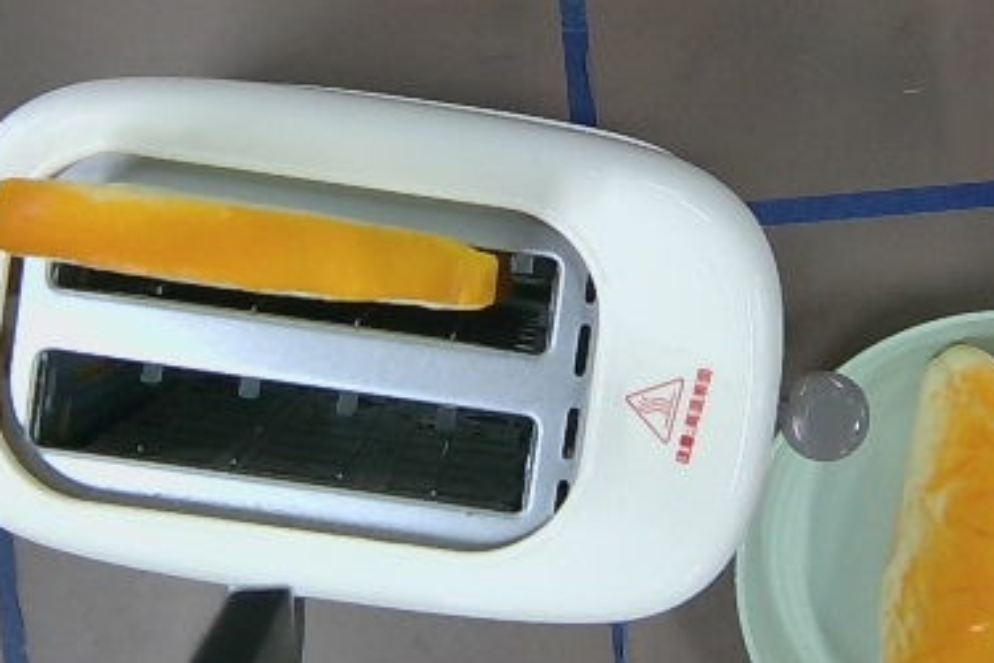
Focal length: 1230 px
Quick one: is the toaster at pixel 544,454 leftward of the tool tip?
Yes.
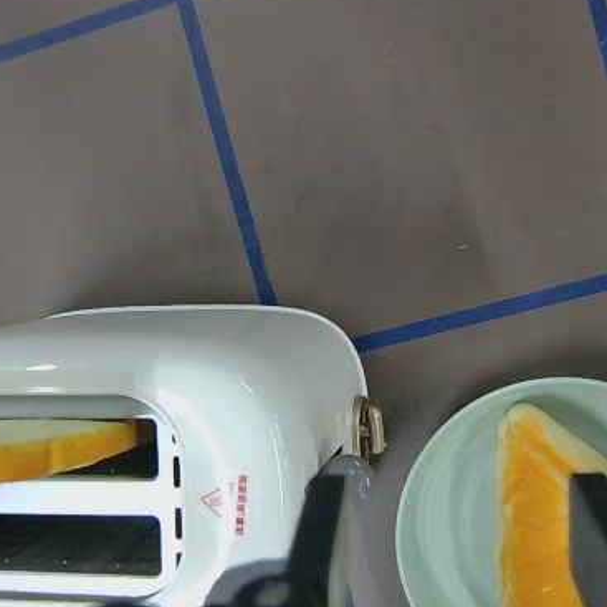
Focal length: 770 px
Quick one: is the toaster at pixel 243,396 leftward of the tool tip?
Yes.
